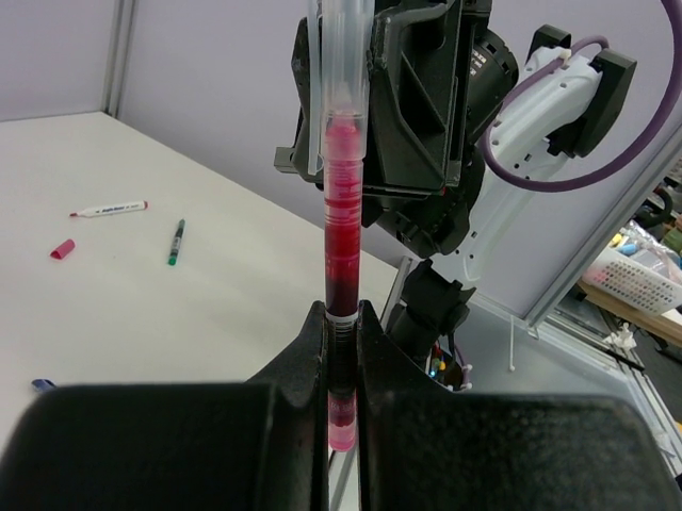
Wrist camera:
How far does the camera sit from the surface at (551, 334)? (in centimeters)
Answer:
The surface at (551, 334) sits about 86.4 centimeters away.
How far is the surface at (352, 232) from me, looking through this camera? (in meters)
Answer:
About 0.105 meters from the camera.
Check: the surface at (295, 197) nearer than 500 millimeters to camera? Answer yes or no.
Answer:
no
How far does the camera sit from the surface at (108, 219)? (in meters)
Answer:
The camera is 0.588 meters from the surface at (108, 219).
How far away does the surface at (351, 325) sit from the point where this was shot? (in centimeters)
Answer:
11.8 centimeters.
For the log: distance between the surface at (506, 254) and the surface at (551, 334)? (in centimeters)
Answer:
Around 20.0 centimeters, point to point.
